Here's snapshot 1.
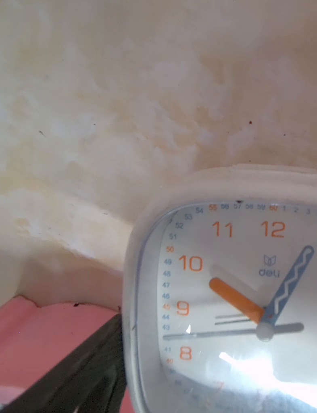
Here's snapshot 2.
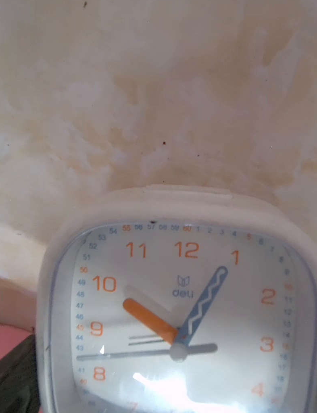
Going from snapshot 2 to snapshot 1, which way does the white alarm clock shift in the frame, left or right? Right
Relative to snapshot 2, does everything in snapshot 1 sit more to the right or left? Right
